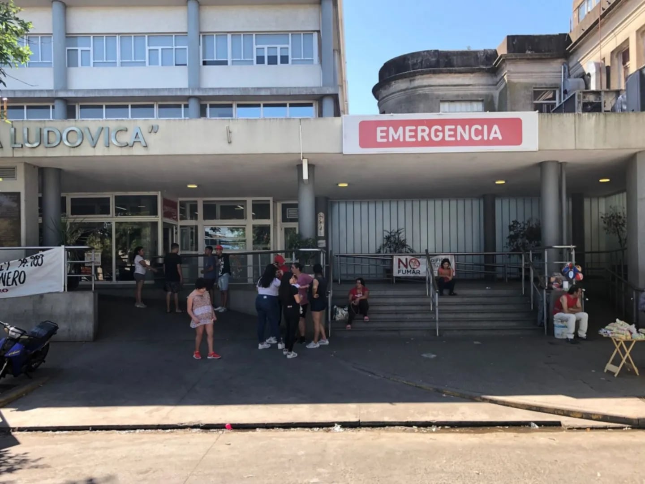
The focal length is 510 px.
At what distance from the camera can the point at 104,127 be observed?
35.2 ft

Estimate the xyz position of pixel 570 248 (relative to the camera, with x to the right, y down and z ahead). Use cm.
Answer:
(556, 16, 1140)

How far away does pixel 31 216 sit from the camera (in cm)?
1140

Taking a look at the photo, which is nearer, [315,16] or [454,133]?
[454,133]

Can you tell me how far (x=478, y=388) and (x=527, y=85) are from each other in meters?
18.9

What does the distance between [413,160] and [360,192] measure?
4.81 meters

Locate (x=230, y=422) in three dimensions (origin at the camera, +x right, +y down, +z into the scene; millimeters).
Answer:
(-1103, 2156, 6059)

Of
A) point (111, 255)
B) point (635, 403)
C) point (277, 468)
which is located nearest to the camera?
point (277, 468)

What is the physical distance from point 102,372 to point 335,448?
191 inches

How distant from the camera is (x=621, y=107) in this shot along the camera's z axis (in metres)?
12.7

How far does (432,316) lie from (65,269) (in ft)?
25.9

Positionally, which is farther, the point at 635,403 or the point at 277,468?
the point at 635,403

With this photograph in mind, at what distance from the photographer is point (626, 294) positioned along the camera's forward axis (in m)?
11.7

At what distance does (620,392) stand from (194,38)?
2348 centimetres

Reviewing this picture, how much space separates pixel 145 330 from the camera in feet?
35.5

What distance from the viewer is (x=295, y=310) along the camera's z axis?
30.2 feet

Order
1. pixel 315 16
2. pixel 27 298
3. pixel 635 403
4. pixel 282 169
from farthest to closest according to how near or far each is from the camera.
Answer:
pixel 315 16 > pixel 282 169 > pixel 27 298 > pixel 635 403

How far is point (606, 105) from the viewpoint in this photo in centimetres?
1356

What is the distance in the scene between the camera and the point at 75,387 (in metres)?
7.59

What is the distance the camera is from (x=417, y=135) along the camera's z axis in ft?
35.1

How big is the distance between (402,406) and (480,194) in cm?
1192

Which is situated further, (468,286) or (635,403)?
(468,286)

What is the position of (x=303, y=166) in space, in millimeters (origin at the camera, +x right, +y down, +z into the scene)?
(-424, -1692, 11320)
